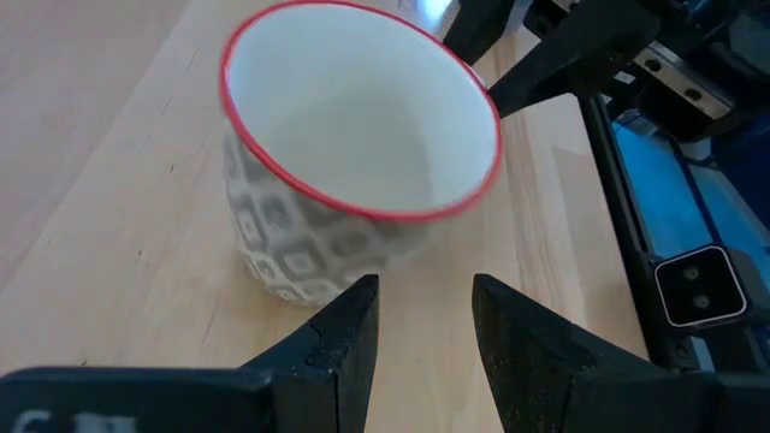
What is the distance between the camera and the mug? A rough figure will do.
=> 0.16 meters, roughly.
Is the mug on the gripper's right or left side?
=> Left.
